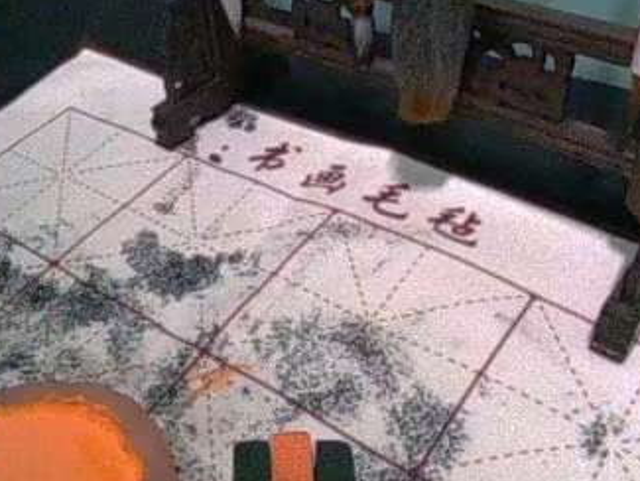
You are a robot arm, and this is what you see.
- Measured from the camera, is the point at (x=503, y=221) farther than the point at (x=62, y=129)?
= No
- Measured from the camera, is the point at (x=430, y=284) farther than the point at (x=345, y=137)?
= No
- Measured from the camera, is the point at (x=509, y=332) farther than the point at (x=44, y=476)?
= Yes
